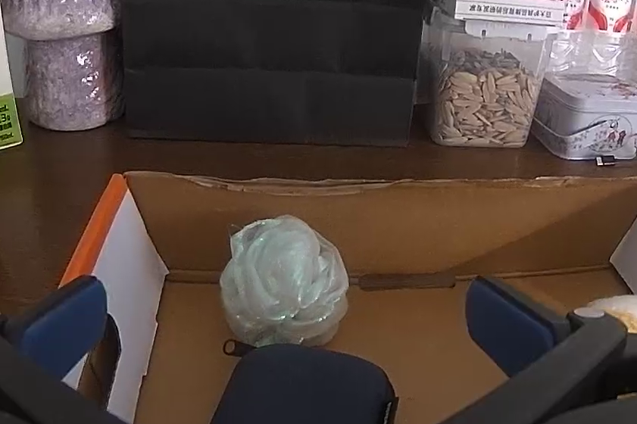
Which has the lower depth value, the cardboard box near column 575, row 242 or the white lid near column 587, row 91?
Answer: The cardboard box
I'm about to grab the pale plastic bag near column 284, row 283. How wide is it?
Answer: 6.1 cm
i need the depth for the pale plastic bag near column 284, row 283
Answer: 24.9 cm
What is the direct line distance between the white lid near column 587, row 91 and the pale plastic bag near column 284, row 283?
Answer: 37.8 cm
